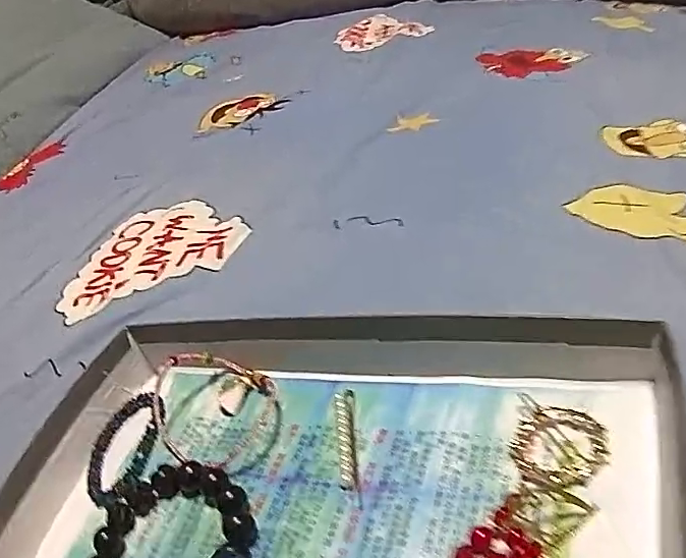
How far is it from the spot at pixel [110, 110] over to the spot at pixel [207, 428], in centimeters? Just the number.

70.9

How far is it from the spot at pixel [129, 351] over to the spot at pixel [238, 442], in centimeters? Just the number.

10.3

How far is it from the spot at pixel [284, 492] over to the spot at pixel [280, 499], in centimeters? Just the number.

0.4

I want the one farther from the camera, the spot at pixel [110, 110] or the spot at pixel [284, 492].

spot at pixel [110, 110]

